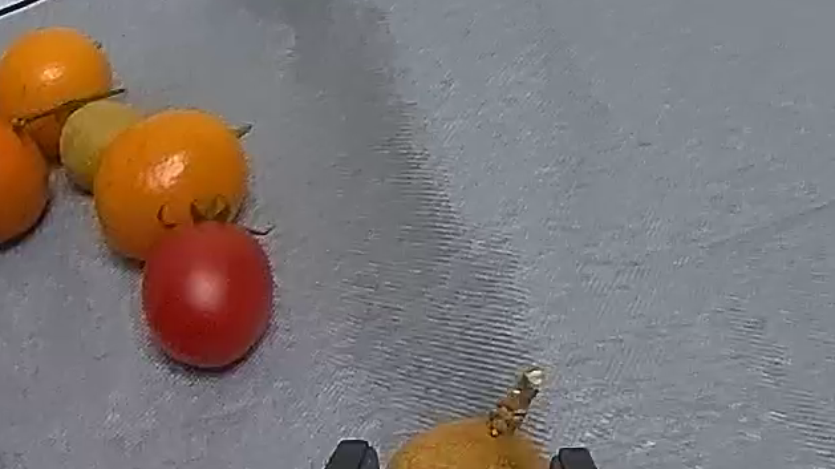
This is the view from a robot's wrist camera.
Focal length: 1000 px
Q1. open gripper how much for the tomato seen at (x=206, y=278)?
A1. 0.029 metres

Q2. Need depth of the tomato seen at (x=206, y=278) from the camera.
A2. 0.210 metres

